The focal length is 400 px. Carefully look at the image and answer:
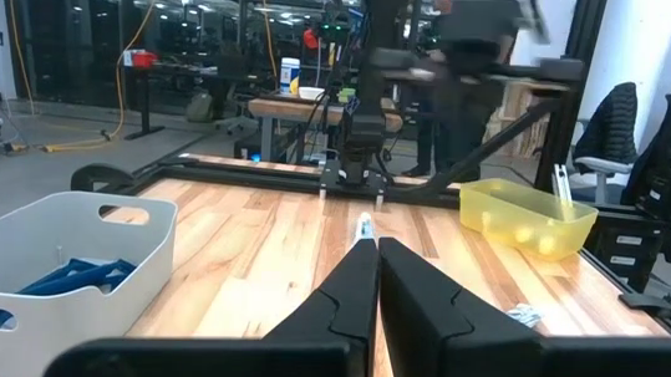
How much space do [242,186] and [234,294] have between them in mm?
363

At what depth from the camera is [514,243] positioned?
641 millimetres

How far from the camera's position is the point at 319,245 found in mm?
578

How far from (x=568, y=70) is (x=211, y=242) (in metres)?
0.460

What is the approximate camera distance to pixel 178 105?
4316mm

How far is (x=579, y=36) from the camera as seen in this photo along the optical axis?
0.664m

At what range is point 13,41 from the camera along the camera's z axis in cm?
404.6

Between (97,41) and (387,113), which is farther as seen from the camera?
(97,41)

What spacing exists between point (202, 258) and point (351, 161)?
339 millimetres

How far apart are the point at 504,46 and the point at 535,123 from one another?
39.8 centimetres

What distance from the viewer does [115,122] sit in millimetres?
4258

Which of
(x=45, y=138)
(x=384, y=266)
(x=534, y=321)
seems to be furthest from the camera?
(x=45, y=138)

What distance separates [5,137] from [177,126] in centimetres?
144.1

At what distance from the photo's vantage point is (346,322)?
62 millimetres

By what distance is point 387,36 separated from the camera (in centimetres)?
63.6

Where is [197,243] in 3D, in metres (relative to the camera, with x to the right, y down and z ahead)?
(-0.183, 0.072, 0.539)

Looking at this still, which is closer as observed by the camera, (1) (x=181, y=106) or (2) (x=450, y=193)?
(2) (x=450, y=193)

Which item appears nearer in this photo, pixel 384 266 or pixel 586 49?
pixel 384 266

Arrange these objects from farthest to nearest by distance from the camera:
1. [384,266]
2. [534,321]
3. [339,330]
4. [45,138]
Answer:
[45,138]
[534,321]
[384,266]
[339,330]

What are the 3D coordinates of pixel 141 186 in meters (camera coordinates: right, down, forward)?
(-0.333, -0.005, 0.697)

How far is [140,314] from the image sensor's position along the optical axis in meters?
0.386

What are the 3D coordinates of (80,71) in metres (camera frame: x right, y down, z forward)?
(-2.686, -1.234, 4.241)

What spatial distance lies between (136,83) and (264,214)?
13.651 ft
